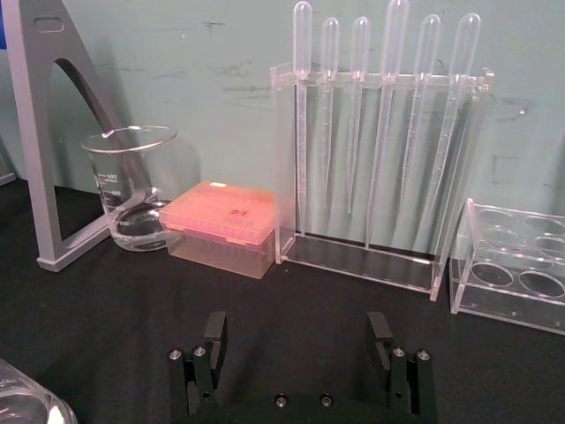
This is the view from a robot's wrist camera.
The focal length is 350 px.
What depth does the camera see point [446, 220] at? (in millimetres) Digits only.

312

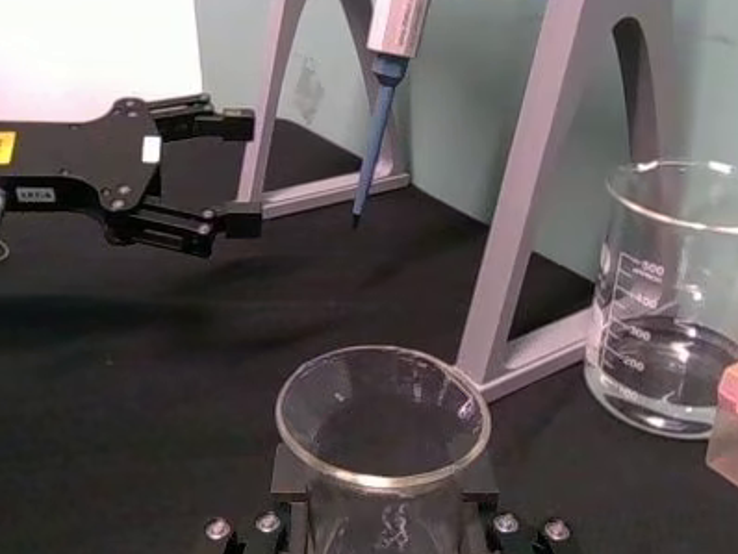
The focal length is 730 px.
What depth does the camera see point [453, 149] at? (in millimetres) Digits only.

614

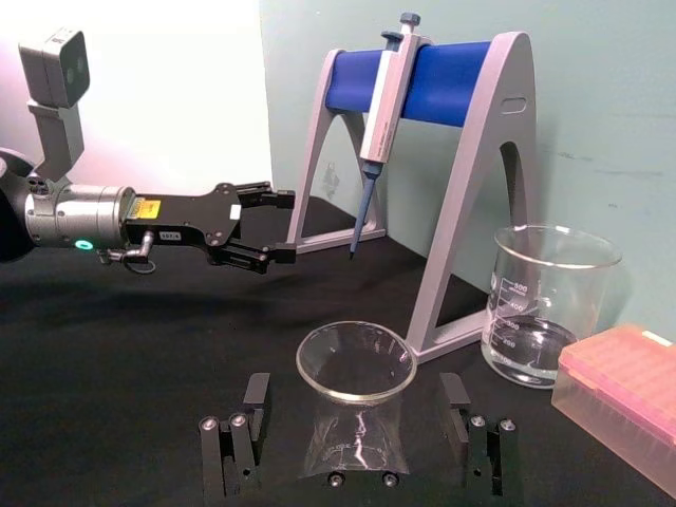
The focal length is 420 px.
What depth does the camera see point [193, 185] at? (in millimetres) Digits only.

1046

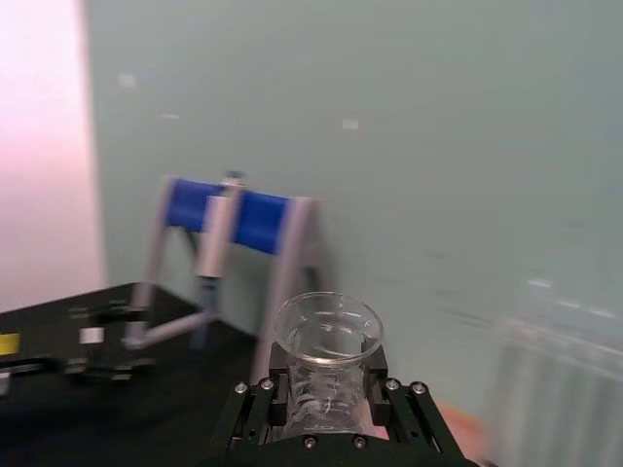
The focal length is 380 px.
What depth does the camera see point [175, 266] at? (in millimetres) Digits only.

820

